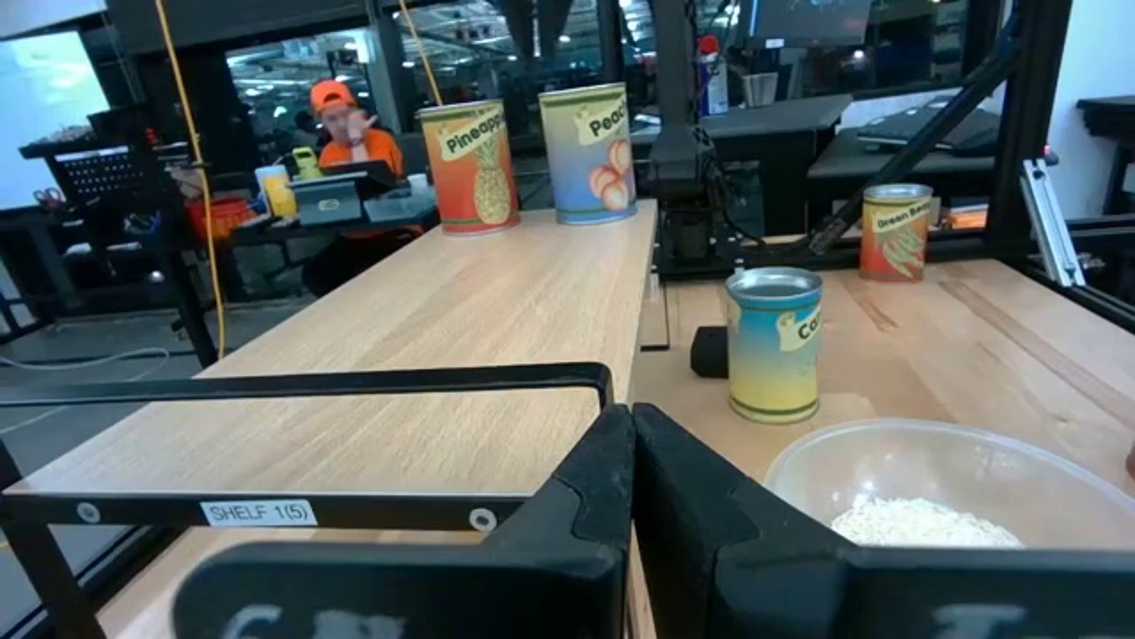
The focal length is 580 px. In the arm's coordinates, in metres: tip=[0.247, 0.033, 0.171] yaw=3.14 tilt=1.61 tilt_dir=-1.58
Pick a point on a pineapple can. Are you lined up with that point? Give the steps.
Pineapple can: at (463, 126)
Going straight down, the gripper lands at: (639, 585)
Gap right in the picture: about -0.086 m
Gap up in the picture: about 0.363 m
Picture right, in the arm's axes = (cos(yaw), sin(yaw)) = (cos(3.14), sin(3.14)) = (-1.000, 0.002)
Picture up, in the arm's axes = (-sin(yaw), cos(yaw)) = (-0.002, -1.000)
Move = gap right * picture right + gap up * picture up = -0.086 * (-1.000, 0.002) + 0.363 * (-0.002, -1.000) = (0.085, -0.363) m
New position = tip + move = (0.247, 0.033) + (0.085, -0.363) = (0.332, -0.330) m
Length of the move = sqrt(0.085^2 + (-0.363)^2) = 0.373 m
Lined up (within 0.02 m)? 0.373 >= 0.02, so no
